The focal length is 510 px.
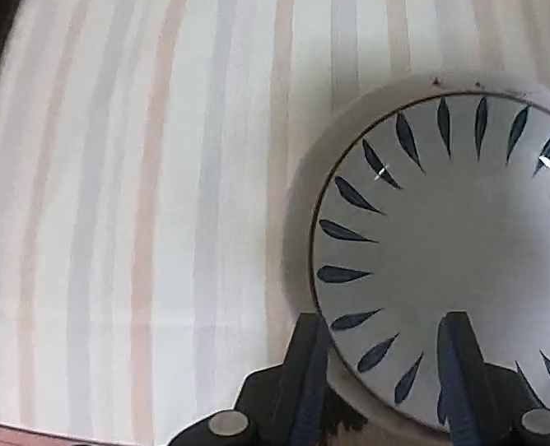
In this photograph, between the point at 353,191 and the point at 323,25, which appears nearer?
the point at 353,191

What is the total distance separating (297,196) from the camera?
264mm

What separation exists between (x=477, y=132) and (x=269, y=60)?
0.494 ft

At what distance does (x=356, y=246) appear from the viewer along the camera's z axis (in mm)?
261

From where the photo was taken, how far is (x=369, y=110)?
0.263 meters

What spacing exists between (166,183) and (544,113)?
23.6 cm

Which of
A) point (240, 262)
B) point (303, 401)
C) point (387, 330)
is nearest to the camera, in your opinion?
point (303, 401)

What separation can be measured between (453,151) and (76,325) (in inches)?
10.11

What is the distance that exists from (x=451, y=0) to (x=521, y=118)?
12.9cm

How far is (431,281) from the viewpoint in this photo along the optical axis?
260mm

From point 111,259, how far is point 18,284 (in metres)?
0.078

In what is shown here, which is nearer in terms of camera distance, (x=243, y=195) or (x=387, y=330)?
(x=387, y=330)

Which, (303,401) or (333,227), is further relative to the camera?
(333,227)

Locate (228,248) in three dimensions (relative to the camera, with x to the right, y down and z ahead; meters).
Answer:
(-0.028, 0.016, 0.304)

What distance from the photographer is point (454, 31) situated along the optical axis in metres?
0.321

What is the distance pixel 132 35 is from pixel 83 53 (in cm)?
4.3

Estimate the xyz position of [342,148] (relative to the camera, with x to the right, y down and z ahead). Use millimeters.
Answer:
(36, -39, 261)

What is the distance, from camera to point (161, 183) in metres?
0.320

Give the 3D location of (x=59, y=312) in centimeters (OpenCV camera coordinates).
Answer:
(-14.5, 6.0, 30.9)

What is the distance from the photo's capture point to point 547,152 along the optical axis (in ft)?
0.835

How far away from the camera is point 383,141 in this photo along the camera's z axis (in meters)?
0.263

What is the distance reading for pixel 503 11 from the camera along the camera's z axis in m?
0.321

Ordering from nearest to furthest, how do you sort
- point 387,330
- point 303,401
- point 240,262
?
point 303,401 < point 387,330 < point 240,262
